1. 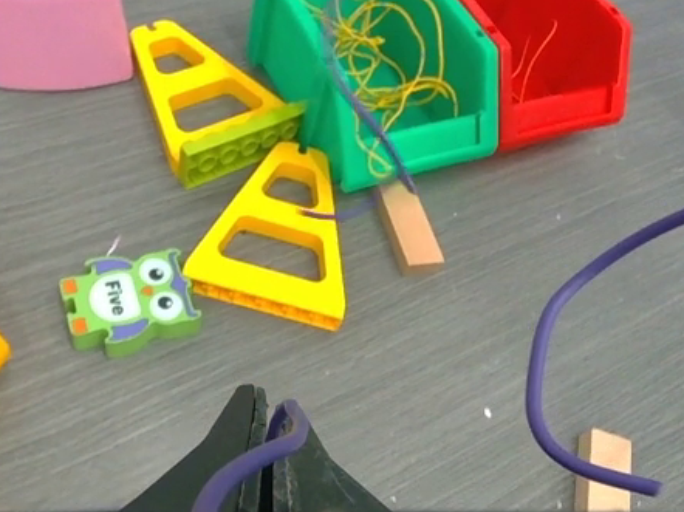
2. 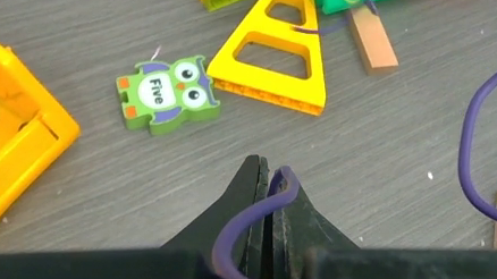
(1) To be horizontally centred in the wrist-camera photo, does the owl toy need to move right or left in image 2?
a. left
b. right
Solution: b
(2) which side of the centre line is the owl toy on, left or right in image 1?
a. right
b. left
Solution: b
